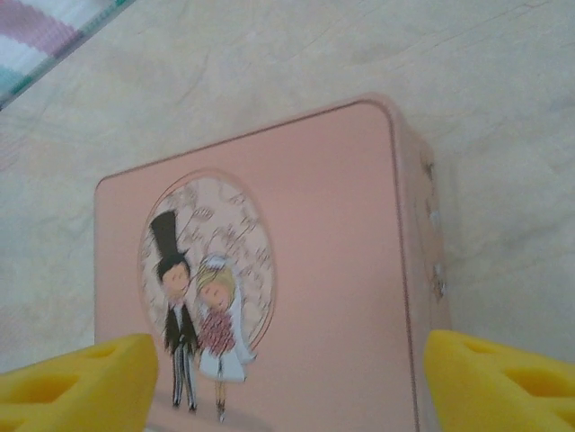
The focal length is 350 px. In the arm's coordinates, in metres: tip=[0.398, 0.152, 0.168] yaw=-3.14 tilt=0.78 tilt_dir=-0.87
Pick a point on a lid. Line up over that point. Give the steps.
Lid: at (305, 298)
Where the gripper would land: (374, 314)
Gap right in the image ≈ -0.034 m
Gap up in the image ≈ 0.005 m
Image right, in the arm's axes = (cos(yaw), sin(yaw)) = (cos(-3.14), sin(-3.14)) = (-1.000, -0.002)
Image up, in the arm's axes = (-sin(yaw), cos(yaw)) = (0.002, -1.000)
Move = gap right · image right + gap up · image up = -0.034 · (-1.000, -0.002) + 0.005 · (0.002, -1.000) = (0.034, -0.005) m
New position = tip + move = (0.398, 0.152) + (0.034, -0.005) = (0.432, 0.147) m
Distance to move = √(0.034² + (-0.005)²) = 0.034 m
Lined up to begin with (within 0.02 m)? 0.034 ≥ 0.02, so no
